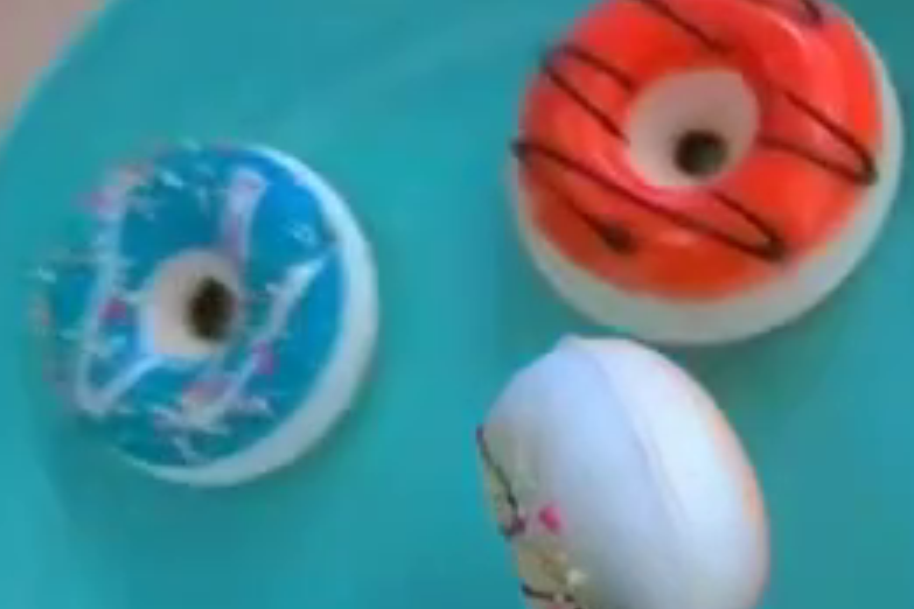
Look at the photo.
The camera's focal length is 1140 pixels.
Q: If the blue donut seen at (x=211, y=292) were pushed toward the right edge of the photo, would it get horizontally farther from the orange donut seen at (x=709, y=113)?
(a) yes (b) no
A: b
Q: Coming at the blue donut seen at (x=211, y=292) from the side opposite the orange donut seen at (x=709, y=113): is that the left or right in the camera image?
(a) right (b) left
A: b
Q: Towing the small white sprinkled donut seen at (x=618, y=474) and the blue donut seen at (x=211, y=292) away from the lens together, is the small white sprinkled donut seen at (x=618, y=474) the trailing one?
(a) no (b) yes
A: b
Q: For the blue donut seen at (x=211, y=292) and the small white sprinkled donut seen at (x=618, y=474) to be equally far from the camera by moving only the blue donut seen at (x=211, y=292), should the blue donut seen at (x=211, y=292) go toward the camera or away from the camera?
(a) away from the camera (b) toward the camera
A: b
